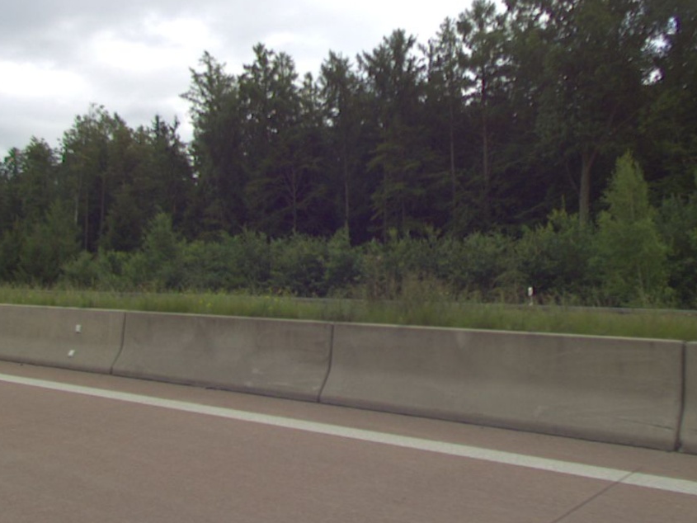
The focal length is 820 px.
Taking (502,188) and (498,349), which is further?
(502,188)

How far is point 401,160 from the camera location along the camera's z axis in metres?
78.7

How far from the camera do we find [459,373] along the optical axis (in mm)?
7641

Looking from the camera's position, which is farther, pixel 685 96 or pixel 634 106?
pixel 634 106

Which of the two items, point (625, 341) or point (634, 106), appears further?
point (634, 106)

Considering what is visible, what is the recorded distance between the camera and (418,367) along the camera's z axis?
794 cm

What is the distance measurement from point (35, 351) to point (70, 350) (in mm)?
777

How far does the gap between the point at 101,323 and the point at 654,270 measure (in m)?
34.5

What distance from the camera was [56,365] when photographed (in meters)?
11.3

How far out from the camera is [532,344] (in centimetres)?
730

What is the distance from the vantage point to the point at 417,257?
165 ft

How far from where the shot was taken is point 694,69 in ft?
183

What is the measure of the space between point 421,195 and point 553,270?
31498 mm

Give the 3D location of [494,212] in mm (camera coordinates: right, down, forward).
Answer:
(13710, -4523, 78335)

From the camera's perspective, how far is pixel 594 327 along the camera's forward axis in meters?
7.34

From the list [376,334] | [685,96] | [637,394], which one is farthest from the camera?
[685,96]

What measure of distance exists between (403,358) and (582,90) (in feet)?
194

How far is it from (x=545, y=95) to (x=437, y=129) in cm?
1610

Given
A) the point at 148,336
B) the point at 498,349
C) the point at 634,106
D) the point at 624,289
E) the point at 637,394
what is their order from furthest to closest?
the point at 634,106, the point at 624,289, the point at 148,336, the point at 498,349, the point at 637,394

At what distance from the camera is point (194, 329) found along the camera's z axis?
32.3 ft

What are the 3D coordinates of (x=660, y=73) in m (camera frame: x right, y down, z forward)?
(24.35, -14.33, 65.54)

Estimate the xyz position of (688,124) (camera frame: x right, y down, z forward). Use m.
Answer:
(24.42, -9.64, 60.41)

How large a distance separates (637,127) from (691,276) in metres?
24.5
